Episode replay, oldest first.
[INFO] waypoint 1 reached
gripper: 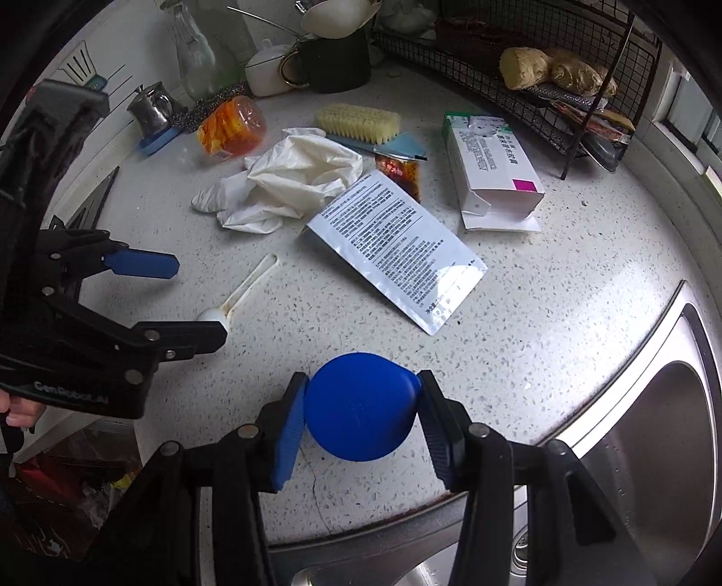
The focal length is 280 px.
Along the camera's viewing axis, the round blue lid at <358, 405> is 10.0 cm out.
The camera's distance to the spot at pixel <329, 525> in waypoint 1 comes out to 11.2 cm.
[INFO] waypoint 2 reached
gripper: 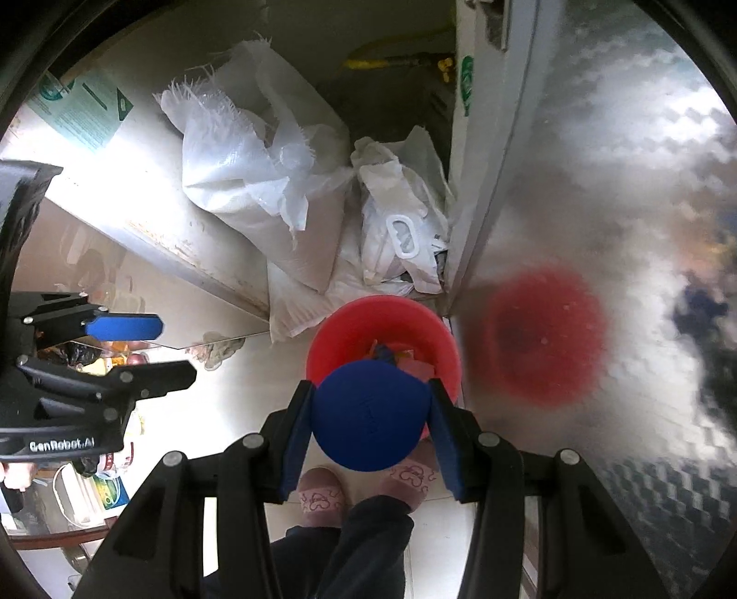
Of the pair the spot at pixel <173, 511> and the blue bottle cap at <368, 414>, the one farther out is the blue bottle cap at <368, 414>.
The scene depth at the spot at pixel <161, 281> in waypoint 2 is 30.4 cm.
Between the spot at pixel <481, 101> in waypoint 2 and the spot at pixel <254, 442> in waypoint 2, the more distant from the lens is the spot at pixel <481, 101> in waypoint 2.
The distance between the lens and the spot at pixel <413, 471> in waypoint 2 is 51.9 cm.
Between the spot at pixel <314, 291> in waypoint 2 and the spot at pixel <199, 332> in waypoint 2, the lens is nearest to the spot at pixel <314, 291> in waypoint 2.
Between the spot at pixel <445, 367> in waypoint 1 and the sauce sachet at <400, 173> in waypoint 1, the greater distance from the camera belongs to the sauce sachet at <400, 173> in waypoint 1.
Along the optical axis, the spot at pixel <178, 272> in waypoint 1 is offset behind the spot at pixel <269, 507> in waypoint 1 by 7.8 cm.
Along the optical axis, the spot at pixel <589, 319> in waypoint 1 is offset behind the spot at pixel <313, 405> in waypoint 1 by 2.8 cm.
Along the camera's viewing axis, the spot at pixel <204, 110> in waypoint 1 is 30.5 cm out.
